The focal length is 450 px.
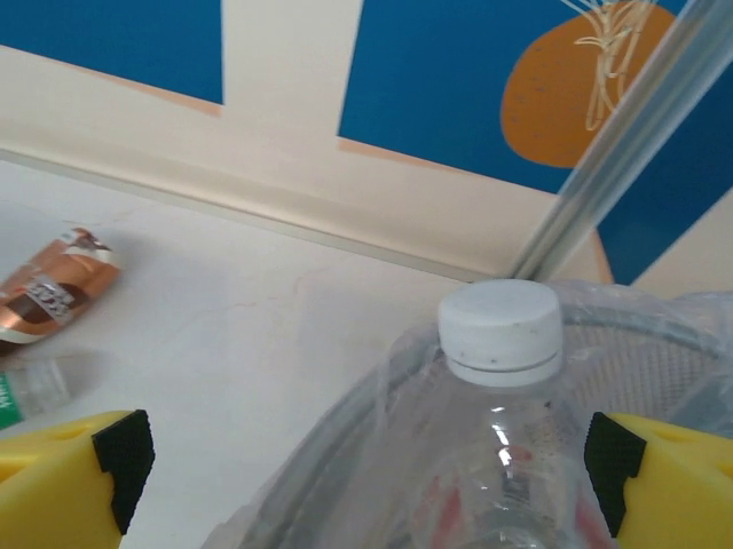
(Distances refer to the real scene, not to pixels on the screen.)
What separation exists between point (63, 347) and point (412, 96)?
1.301 feet

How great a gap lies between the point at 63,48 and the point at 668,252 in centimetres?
59.3

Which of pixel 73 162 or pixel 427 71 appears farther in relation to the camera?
pixel 73 162

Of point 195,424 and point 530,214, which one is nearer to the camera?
point 195,424

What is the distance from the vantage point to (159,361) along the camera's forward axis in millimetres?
407

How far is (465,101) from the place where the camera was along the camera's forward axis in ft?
1.418

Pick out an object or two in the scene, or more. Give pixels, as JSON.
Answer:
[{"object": "clear white-capped bottle", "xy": [501, 332]}]

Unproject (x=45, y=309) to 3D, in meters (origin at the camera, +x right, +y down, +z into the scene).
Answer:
(-0.265, 0.029, 0.370)

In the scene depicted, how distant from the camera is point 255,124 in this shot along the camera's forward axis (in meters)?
0.483

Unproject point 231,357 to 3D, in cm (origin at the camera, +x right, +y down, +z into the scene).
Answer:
(-12.5, 7.9, 42.5)

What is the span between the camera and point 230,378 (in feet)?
1.350

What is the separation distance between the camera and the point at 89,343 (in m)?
0.404

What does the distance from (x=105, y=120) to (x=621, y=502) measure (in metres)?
0.583

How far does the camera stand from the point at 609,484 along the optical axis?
8.7 cm

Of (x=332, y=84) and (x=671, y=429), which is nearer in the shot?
(x=671, y=429)

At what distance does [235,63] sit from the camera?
1.432 feet

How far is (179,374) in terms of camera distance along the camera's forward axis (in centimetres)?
40.4

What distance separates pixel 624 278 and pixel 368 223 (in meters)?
0.288
